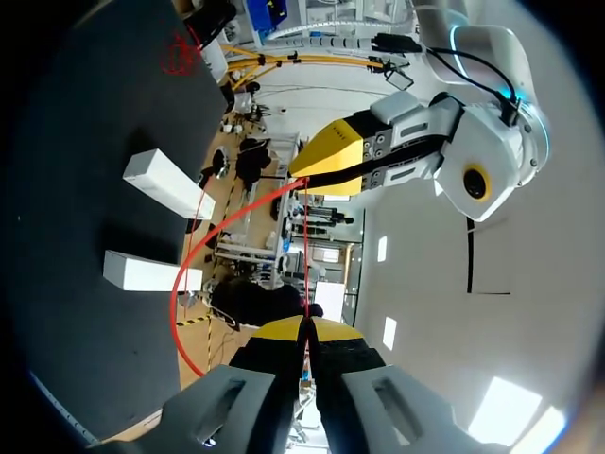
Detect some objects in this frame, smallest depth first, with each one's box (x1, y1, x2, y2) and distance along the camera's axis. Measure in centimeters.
white rectangular block: [123, 148, 215, 219]; 29.5 cm
metal shelving rack: [216, 133, 300, 288]; 257.6 cm

